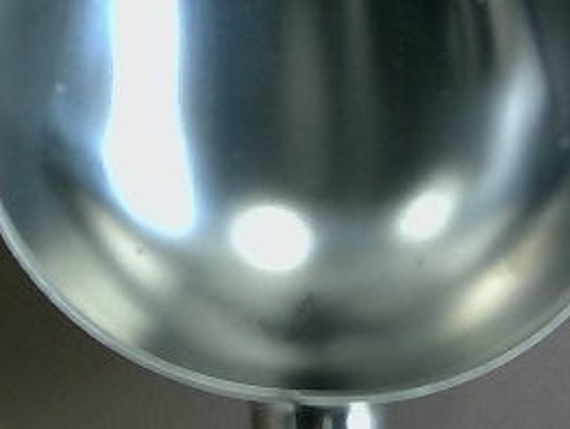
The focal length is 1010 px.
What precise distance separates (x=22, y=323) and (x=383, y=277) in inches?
2.89

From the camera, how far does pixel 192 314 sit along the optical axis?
0.132m

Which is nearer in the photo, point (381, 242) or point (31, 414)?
point (381, 242)

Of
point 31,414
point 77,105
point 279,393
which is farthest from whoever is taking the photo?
point 31,414

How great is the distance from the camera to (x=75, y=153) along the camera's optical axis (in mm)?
138

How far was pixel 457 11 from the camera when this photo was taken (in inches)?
5.90

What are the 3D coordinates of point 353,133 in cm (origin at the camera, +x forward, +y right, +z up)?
(14.5, 1.0, 1.2)

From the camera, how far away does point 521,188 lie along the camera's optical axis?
0.468 feet

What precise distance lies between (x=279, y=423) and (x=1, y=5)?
2.72 inches

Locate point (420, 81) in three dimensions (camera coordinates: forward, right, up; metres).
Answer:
(0.147, 0.020, 0.019)

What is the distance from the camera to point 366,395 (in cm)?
12.4

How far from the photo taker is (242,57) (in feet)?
0.483

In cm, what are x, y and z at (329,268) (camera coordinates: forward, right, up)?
(13.7, 0.6, -0.7)

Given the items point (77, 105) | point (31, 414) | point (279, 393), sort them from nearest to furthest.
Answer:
point (279, 393)
point (77, 105)
point (31, 414)

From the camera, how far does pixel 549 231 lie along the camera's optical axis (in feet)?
0.460

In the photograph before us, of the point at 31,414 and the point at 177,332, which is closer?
the point at 177,332

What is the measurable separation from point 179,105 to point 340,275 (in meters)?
0.034

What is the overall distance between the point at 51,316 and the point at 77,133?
0.050 m

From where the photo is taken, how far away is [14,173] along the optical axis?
0.438 ft

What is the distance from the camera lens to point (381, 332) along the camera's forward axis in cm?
13.2

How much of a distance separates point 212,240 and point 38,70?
0.112ft

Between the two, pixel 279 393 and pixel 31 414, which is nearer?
pixel 279 393

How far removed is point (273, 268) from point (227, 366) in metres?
0.017
